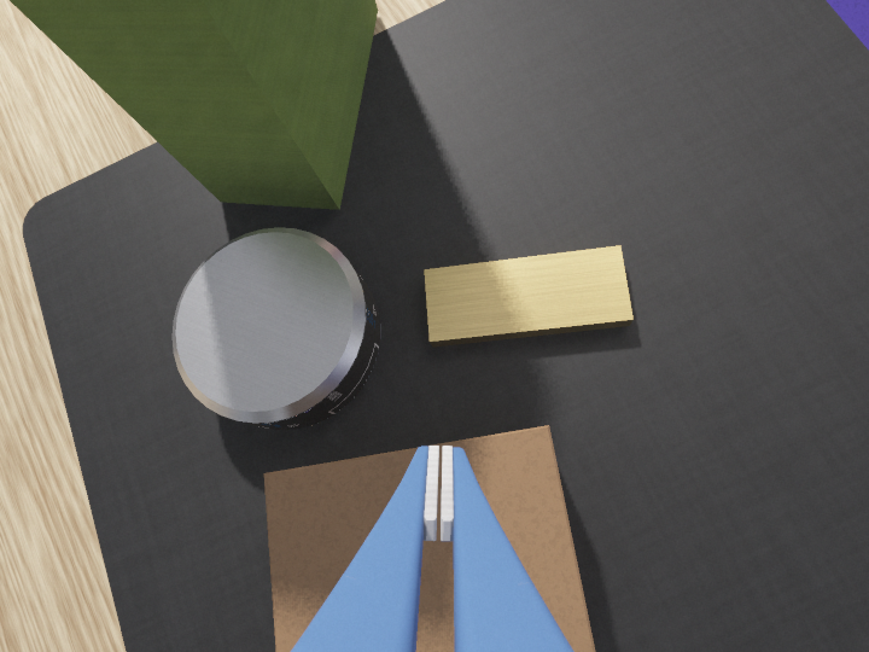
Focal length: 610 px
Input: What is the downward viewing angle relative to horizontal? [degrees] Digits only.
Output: 72
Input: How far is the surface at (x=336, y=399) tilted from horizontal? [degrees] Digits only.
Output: 90
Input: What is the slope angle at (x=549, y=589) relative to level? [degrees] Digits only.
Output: 0
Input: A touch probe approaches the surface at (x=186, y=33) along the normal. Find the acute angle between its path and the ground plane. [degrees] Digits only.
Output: 0
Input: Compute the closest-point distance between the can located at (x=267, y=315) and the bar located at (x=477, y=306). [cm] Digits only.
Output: 2.2
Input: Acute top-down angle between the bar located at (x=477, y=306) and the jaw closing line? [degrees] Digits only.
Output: 6
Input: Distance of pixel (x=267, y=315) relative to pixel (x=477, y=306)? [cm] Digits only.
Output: 8.9
